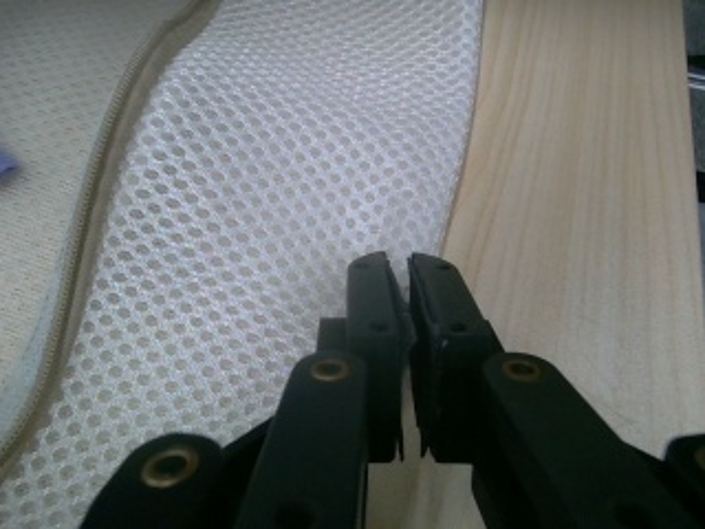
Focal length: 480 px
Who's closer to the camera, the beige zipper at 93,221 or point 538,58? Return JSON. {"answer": "beige zipper at 93,221"}
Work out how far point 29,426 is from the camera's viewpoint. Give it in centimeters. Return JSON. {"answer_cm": 9.0}
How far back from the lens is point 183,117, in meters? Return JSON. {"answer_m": 0.133}
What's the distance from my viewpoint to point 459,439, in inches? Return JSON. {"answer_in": 3.0}
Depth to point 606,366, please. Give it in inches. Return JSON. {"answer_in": 4.5}
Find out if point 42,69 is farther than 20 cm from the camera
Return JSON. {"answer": false}
